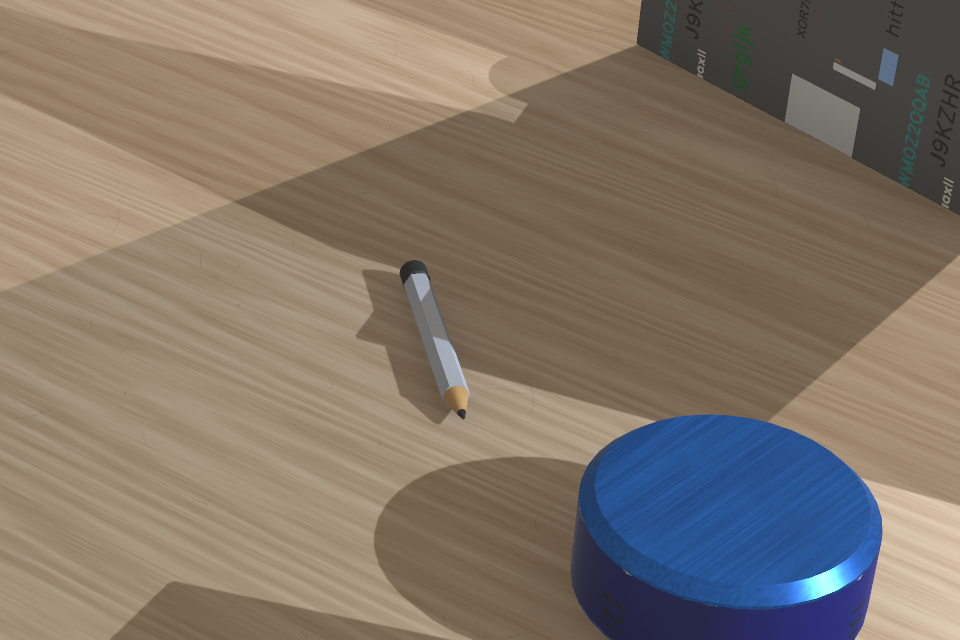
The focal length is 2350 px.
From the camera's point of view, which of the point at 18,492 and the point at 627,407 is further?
the point at 627,407

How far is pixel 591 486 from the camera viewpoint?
2.148 ft

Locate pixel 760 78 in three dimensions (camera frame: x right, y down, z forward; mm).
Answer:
(109, -94, 914)

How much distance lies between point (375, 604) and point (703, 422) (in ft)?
0.358

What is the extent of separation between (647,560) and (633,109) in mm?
320

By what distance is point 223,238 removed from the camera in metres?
0.815

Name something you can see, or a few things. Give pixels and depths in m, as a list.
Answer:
- pencil [435,336]: 0.757 m

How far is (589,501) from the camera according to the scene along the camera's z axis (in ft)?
2.134

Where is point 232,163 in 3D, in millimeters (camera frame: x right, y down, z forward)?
(-90, -57, 858)

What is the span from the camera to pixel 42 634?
639mm

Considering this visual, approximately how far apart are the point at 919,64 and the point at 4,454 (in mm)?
361

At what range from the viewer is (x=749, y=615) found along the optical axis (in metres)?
0.623

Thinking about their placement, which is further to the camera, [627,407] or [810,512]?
[627,407]

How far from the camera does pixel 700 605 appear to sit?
0.623 metres

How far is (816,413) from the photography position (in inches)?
29.56

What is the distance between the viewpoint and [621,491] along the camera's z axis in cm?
65.2

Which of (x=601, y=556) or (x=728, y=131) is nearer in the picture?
(x=601, y=556)

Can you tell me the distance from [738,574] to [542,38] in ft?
1.256
